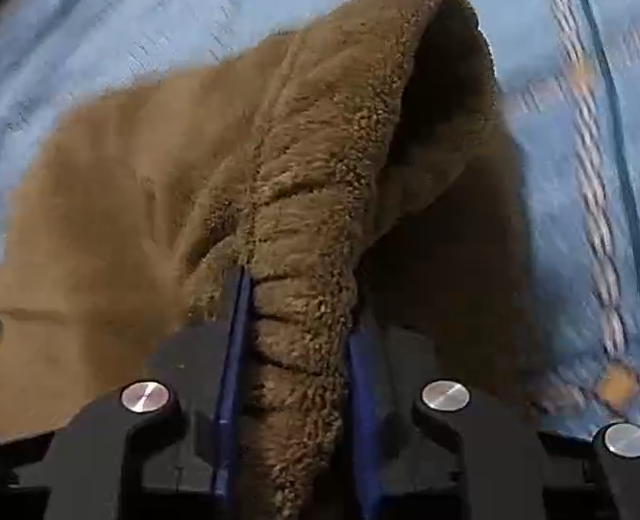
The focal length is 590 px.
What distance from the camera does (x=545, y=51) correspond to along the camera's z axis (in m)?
0.22

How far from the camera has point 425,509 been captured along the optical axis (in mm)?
76

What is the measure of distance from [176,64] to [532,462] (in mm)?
457

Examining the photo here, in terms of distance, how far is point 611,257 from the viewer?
0.548ft

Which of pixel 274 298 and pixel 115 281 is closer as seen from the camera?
pixel 274 298

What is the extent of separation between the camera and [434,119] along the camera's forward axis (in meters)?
0.16

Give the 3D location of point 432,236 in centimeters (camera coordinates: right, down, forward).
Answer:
(3.6, -0.7, 18.5)

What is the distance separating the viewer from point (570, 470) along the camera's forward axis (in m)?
0.08

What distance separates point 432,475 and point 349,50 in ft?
0.32

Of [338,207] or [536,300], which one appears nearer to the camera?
[338,207]

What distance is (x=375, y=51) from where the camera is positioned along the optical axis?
0.13m

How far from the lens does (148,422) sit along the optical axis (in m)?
0.08

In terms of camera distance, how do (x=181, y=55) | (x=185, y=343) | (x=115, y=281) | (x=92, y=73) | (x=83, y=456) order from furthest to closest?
(x=92, y=73), (x=181, y=55), (x=115, y=281), (x=185, y=343), (x=83, y=456)

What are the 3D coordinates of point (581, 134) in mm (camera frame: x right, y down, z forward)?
(95, -42, 195)

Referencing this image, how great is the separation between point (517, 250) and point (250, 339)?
10.9 cm

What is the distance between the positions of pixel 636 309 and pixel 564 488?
102 millimetres

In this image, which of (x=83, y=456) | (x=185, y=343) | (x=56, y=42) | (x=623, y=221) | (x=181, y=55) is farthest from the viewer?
(x=56, y=42)

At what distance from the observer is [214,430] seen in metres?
0.09

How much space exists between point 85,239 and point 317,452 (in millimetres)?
157

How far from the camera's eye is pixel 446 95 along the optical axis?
0.16m

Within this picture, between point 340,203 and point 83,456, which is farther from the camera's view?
point 340,203

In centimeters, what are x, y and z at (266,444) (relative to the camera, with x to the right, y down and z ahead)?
(-0.9, 3.2, 9.8)

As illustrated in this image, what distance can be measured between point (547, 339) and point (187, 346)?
11.5 cm
